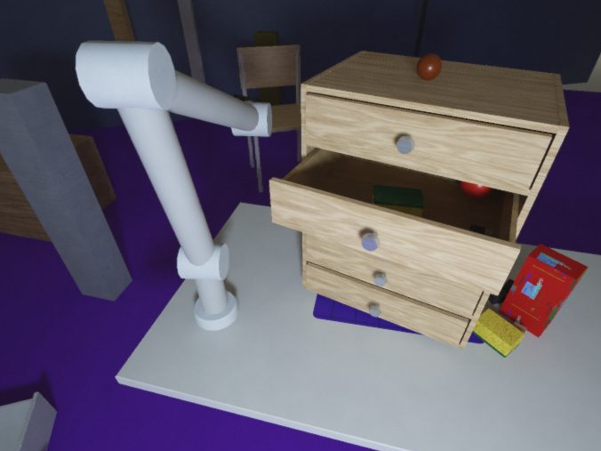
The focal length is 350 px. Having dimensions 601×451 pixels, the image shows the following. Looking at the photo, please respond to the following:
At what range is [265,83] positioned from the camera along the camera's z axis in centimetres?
247.5

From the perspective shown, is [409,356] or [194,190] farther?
[409,356]

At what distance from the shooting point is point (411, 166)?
594 mm

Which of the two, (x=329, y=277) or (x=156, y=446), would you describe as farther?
(x=156, y=446)

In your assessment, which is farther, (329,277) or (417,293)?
(329,277)

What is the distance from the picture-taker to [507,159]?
0.503 meters

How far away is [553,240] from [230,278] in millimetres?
2037

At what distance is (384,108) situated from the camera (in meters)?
0.552

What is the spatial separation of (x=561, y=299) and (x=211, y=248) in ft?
2.363

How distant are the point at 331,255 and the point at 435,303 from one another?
0.239m

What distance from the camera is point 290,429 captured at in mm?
1261

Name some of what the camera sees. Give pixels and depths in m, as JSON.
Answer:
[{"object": "box", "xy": [541, 288], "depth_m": 0.733}, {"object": "sponge", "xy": [497, 333], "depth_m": 0.749}, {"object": "ball", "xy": [428, 67], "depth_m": 0.598}]

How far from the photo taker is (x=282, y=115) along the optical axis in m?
2.445

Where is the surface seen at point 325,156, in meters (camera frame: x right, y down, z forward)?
(0.053, -0.144, 0.734)

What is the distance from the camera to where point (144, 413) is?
4.326 ft

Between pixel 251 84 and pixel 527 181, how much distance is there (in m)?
2.250

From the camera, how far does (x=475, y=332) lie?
31.06 inches

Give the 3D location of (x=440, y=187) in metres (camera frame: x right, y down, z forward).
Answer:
(0.285, -0.078, 0.712)
